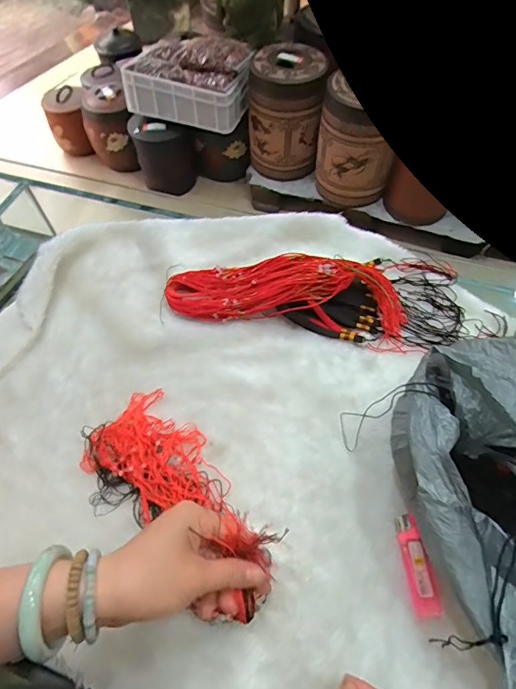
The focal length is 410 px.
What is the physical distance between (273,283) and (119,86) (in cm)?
183.1

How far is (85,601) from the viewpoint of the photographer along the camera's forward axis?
0.837ft

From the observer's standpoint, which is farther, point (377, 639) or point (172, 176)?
point (172, 176)

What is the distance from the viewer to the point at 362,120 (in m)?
1.403

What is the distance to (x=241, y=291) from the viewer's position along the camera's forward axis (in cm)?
49.4

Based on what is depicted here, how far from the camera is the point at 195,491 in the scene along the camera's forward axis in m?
0.387

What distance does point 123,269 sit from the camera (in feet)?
1.745

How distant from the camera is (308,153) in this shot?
5.430ft

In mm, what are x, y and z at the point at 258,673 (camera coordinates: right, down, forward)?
(0, 261, 325)

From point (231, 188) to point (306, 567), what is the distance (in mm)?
1823

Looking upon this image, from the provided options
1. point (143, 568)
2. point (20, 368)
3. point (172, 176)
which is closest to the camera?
point (143, 568)

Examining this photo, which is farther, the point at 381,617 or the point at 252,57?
the point at 252,57

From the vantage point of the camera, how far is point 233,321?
1.617ft

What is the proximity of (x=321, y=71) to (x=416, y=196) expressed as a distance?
56.5cm

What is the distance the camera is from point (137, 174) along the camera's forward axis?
6.362 ft

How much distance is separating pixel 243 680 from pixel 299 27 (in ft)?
7.688

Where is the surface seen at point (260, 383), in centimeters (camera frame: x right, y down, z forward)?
(0.3, 4.3, 45.3)

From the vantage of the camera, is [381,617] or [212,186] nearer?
[381,617]

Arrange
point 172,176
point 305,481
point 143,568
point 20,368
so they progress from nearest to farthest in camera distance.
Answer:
point 143,568
point 305,481
point 20,368
point 172,176

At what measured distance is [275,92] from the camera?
4.919 ft

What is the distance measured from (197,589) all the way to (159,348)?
26.3 centimetres

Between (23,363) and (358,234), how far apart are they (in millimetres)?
450

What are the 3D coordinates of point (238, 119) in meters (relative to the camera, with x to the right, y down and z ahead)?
(-0.080, -0.915, 1.669)
